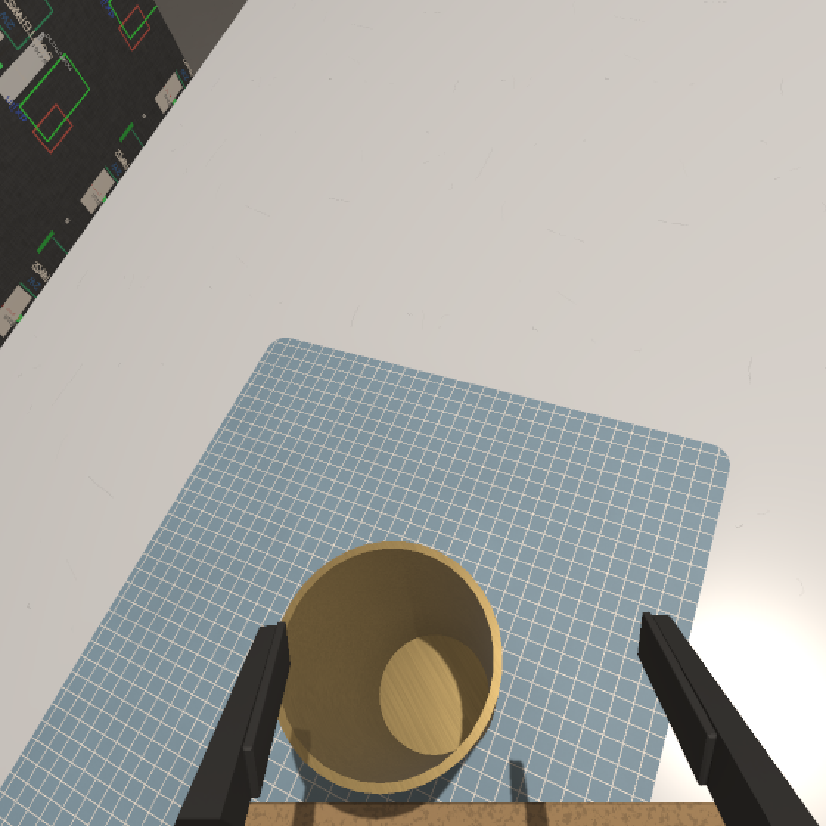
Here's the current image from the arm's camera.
what correction lines the end effector up with the cup? horizontal and vertical
That's 2.2 cm to the left and 13.3 cm down.
Does the end effector have to travel left to line up with the point at (263,419)?
Yes
How far is the point at (757,664) from where the fingertips are?
roughly 21.7 cm
Q: lateral offset of the point at (776,260) from the end effector's fingertips.
Roughly 21.4 cm to the right for the point at (776,260).
